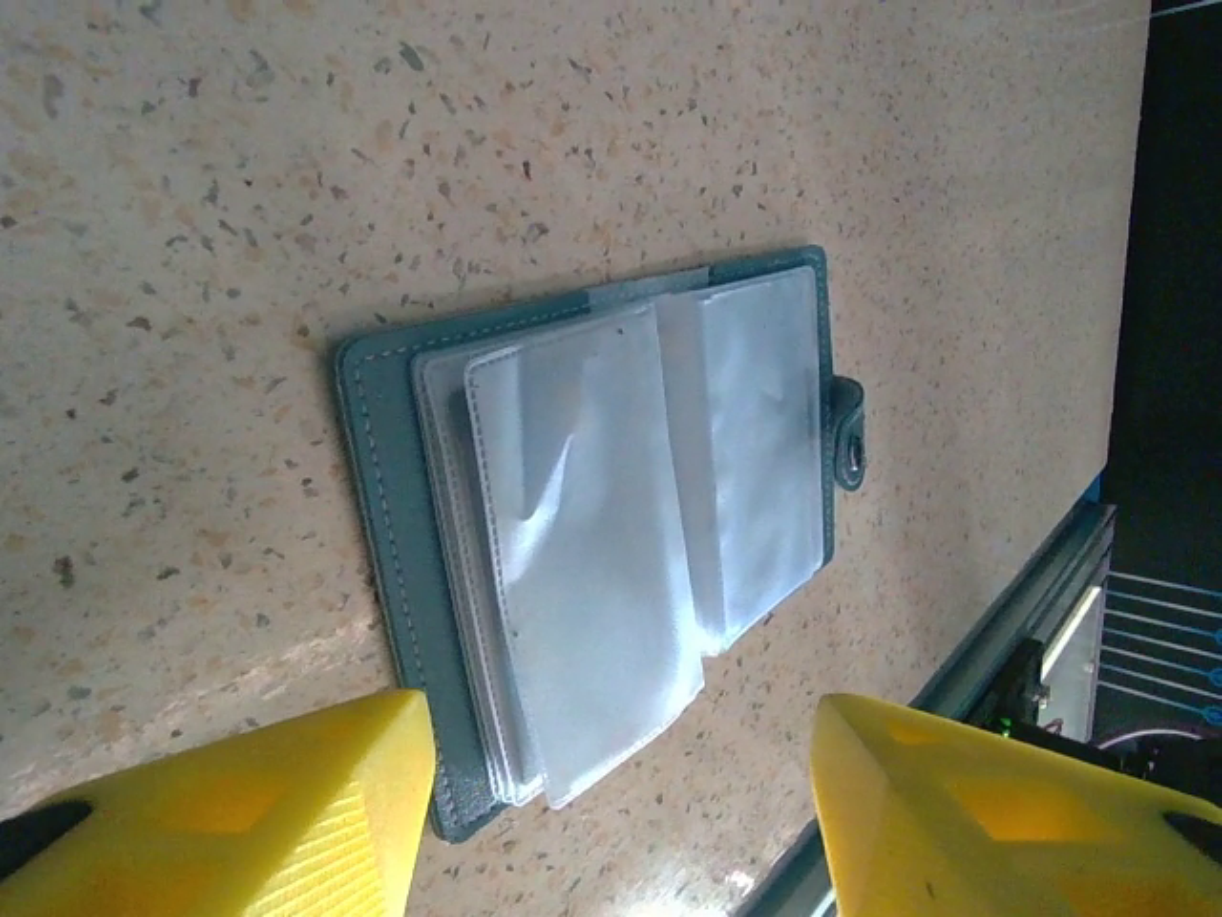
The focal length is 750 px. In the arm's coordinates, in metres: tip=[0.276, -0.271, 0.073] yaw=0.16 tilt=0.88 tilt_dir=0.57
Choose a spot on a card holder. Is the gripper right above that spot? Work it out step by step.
Card holder: pixel (611, 554)
Spot straight below the gripper: (373, 610)
Gap right in the image ≈ 0.045 m
Gap up in the image ≈ 0.004 m
Image right, in the arm's axes = (cos(yaw), sin(yaw)) = (cos(0.16), sin(0.16)) = (0.987, 0.159)
Image up, in the arm's axes = (-sin(yaw), cos(yaw)) = (-0.159, 0.987)
Move = gap right × image right + gap up × image up = 0.045 × (0.987, 0.159) + 0.004 × (-0.159, 0.987) = (0.044, 0.011) m
Goal = tip + move = (0.276, -0.271) + (0.044, 0.011) = (0.320, -0.260) m
Distance to move = √(0.044² + 0.011²) = 0.045 m
Lined up (within 0.02 m)? 0.045 ≥ 0.02, so no
